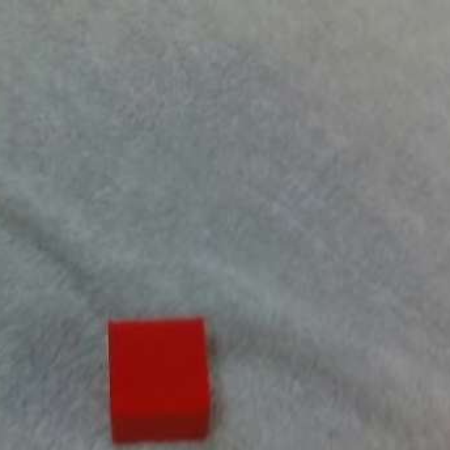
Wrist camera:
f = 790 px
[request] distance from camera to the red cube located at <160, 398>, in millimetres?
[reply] around 308mm
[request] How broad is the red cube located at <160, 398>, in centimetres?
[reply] around 3.8cm
